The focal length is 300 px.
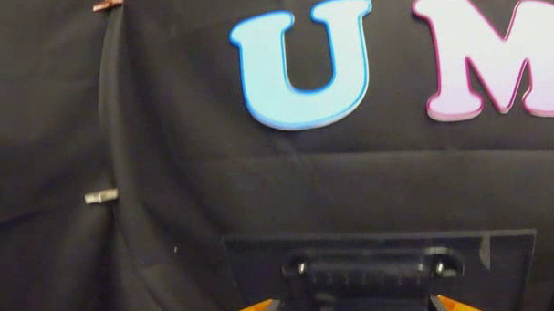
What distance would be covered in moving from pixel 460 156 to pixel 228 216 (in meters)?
0.55

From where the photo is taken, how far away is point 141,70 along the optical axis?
0.81 m

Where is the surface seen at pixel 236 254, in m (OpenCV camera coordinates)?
(-0.053, 0.133, 0.339)

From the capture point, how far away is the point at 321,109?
605 mm

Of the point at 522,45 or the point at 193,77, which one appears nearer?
the point at 522,45

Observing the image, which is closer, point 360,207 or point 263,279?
point 263,279

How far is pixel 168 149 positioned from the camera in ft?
2.56

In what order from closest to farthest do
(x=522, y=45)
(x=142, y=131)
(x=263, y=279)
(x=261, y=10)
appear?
(x=263, y=279) < (x=522, y=45) < (x=261, y=10) < (x=142, y=131)

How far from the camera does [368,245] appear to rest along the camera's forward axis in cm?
28.1

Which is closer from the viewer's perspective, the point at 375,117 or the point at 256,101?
the point at 375,117

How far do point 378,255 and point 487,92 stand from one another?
456 millimetres

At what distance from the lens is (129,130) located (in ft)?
2.77

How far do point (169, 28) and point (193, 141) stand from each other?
396mm

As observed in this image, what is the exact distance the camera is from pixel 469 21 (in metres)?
0.47

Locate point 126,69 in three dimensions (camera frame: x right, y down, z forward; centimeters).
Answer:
(-50.1, -31.5, 83.9)

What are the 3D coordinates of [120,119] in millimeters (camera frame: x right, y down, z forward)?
(-502, -135, 850)

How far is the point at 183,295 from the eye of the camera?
0.87m

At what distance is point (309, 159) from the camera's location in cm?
62.5

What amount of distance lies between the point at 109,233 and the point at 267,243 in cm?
76.0

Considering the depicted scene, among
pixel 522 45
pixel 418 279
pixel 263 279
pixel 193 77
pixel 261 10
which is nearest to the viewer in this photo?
pixel 418 279

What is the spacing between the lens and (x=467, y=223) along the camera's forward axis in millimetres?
507

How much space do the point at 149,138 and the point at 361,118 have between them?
0.59 m

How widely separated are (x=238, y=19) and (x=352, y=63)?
0.32 meters
